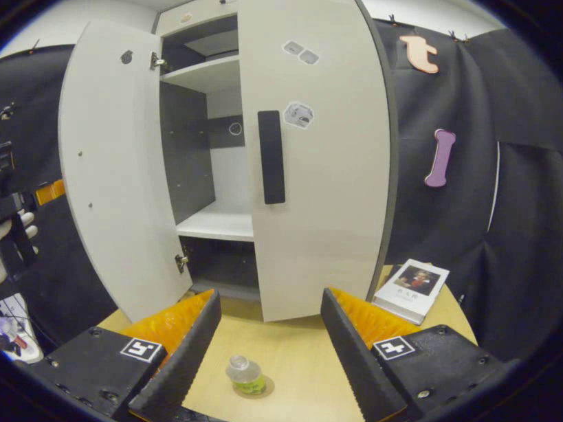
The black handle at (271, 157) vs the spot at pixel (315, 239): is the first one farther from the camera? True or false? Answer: False
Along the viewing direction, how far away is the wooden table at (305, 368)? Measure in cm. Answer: Approximately 40.3 centimetres
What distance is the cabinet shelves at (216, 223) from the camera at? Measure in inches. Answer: Approximately 20.4 inches
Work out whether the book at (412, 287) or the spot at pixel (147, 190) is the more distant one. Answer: The book at (412, 287)
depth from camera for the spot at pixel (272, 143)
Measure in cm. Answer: Approximately 30.8 centimetres
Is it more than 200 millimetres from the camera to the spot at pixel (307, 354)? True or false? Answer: True
